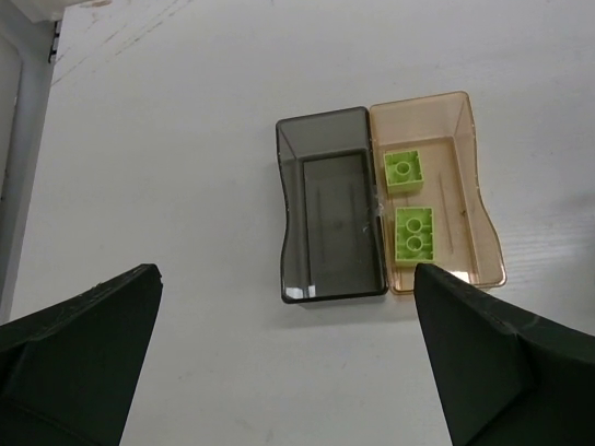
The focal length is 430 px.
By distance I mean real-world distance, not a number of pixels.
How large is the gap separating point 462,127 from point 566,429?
0.336 meters

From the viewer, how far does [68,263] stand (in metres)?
0.451

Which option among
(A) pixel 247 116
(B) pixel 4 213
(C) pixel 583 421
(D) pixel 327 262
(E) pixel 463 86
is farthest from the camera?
(B) pixel 4 213

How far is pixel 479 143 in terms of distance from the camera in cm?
39.2

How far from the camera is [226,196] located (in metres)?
0.435

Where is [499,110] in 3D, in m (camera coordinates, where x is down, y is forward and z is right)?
(-0.105, 0.399, 0.190)

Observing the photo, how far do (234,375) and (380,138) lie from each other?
0.252 m

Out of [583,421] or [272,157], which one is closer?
[583,421]

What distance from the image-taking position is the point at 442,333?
12.1 cm

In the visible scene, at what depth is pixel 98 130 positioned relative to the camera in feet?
1.646

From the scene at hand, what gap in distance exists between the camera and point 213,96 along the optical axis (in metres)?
0.479

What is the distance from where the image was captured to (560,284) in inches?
13.40

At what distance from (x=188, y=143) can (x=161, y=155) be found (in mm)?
34

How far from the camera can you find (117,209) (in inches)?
18.11

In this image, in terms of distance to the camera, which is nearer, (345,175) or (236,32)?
(345,175)

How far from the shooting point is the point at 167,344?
1.305 ft

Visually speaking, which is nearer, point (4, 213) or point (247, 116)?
point (247, 116)

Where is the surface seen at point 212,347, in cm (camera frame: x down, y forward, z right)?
(11.3, 38.8, -7.7)

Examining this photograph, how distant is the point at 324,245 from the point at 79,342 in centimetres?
30.6

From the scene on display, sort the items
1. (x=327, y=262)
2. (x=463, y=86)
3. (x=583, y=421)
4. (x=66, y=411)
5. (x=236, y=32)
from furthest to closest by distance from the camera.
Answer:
(x=236, y=32) → (x=463, y=86) → (x=327, y=262) → (x=66, y=411) → (x=583, y=421)

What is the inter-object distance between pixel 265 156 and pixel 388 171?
12.8 cm

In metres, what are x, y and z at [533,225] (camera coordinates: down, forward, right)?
(0.002, 0.360, 0.200)

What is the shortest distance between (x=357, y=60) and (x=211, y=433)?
388mm
